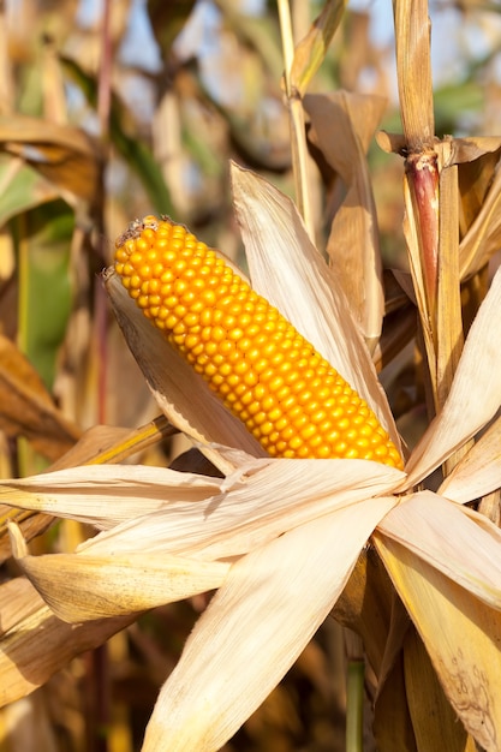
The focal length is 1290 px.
Length of the straight line joining the corn cob at (246, 348) and the sunlit husk at (252, 508)?
[A] 2 cm
[B] 8 cm
[C] 15 cm
[D] 4 cm
[B]
How far away does the withered leaf blade at (357, 207) sit from the point where this was shot?
[A] 154 cm
[B] 317 cm
[C] 75 cm
[C]
I want to know how far the corn cob is from the camera.
[A] 63 cm
[B] 90 cm
[C] 182 cm
[D] 128 cm
[A]
